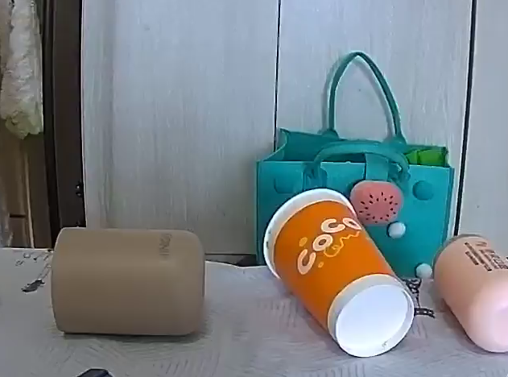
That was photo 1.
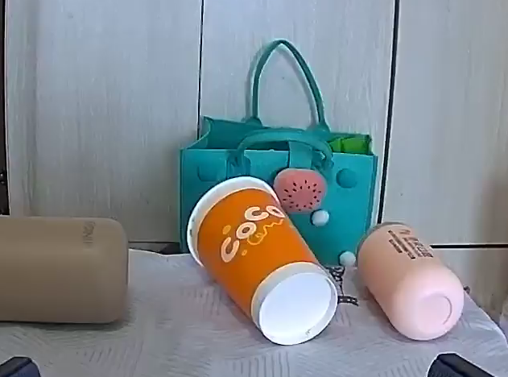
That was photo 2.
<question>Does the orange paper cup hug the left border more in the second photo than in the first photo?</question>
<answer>yes</answer>
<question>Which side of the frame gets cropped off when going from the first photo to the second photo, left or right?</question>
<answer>left</answer>
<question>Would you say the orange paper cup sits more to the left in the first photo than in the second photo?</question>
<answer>no</answer>
